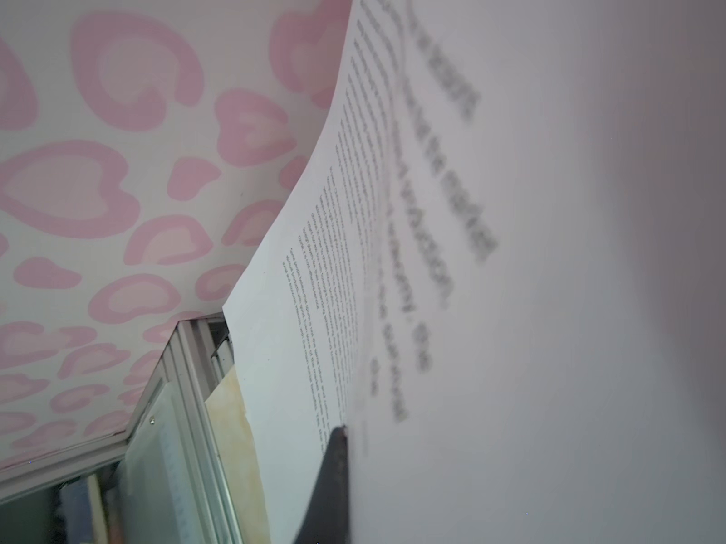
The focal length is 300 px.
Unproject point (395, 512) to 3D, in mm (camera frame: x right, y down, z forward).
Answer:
(8, 56, 77)

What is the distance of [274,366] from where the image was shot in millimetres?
179

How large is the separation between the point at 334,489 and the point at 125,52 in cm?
19.5

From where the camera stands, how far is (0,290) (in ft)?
0.64

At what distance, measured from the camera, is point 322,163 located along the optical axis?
149 millimetres

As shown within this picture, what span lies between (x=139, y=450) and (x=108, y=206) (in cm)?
35.8

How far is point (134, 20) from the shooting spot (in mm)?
134

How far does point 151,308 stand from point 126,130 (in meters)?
0.18

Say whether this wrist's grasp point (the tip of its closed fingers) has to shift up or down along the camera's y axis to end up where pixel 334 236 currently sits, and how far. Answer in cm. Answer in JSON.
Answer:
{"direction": "up", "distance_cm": 6.7}

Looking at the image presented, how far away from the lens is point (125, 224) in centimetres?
20.7

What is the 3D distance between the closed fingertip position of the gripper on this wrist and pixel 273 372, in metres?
0.10

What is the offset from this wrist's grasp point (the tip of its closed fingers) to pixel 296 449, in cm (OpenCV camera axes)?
(-3.1, 4.0, 7.1)

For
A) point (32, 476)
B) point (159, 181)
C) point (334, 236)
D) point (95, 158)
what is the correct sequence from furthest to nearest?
point (32, 476)
point (159, 181)
point (95, 158)
point (334, 236)

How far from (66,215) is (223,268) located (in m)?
0.13

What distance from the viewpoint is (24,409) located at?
0.30m

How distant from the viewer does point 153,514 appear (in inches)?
14.19

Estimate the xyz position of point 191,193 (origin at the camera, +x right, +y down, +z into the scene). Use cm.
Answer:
(-12.5, -5.4, 21.5)

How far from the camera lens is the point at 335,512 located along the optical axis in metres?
0.06

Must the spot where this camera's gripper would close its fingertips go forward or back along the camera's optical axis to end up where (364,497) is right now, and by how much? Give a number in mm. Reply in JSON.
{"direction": "back", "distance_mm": 25}

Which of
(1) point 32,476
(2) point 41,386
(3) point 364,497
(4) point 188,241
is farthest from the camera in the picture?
(1) point 32,476

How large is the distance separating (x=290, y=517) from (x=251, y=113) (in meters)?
0.23

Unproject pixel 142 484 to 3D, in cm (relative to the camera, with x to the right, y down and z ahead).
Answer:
(-29.2, 26.2, 38.6)

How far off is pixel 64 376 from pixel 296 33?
371 millimetres

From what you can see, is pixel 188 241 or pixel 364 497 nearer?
pixel 364 497

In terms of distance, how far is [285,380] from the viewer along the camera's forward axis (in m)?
0.17

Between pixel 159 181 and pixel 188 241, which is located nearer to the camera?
pixel 159 181

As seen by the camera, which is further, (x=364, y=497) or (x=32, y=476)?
(x=32, y=476)
